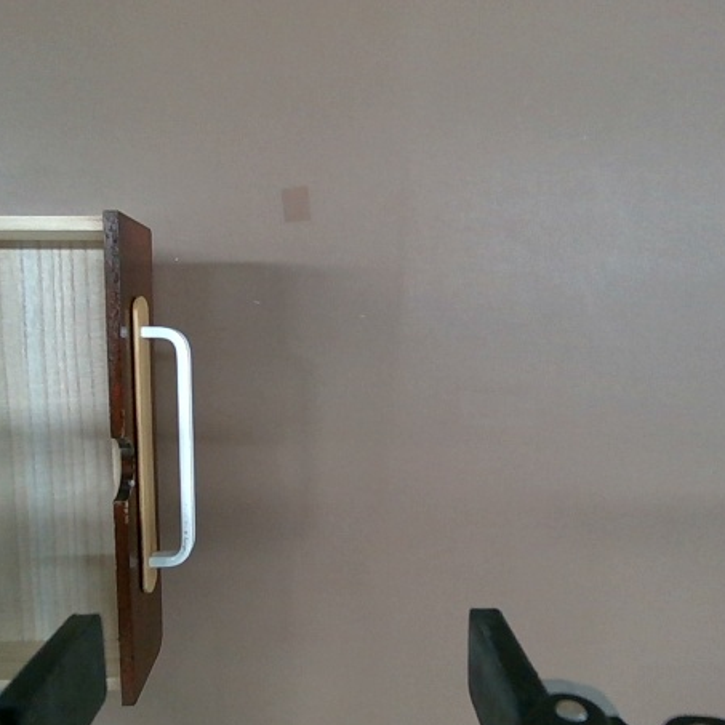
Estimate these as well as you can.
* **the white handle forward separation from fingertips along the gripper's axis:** 0.263 metres
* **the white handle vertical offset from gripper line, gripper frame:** 0.050 metres up
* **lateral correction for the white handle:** Left
